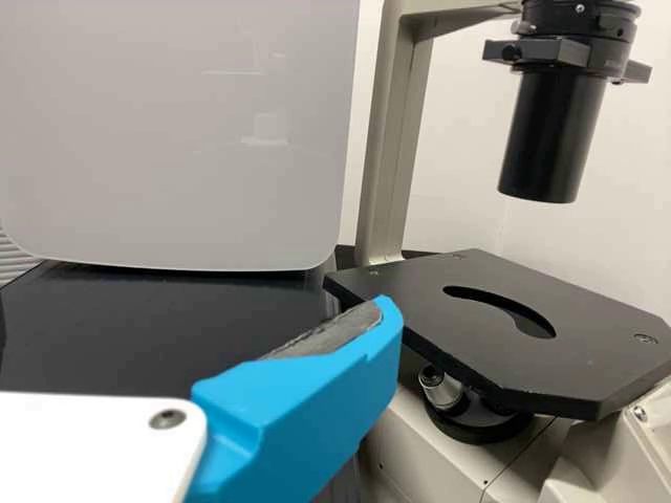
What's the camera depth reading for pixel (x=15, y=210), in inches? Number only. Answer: 18.4
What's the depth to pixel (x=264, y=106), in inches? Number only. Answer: 17.0
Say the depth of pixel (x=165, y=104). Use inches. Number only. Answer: 17.0
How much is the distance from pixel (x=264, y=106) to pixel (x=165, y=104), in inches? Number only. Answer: 3.5
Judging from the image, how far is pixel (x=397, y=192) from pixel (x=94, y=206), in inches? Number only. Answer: 11.9
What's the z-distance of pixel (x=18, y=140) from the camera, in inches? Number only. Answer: 17.3
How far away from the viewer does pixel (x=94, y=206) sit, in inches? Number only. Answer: 18.4
